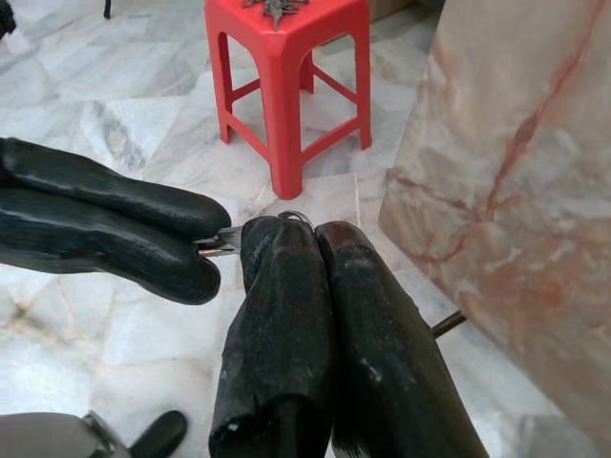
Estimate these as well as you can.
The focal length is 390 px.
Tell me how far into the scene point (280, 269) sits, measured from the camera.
roughly 65 millimeters

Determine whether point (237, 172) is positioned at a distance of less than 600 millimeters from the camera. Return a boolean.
false

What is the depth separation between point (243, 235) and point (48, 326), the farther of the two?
roughly 754 millimeters

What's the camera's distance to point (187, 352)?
roughly 804 millimeters

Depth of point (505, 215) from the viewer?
roughly 438 millimeters

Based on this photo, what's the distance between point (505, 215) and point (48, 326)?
roughly 938 millimeters

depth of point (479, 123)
roughly 408 millimeters

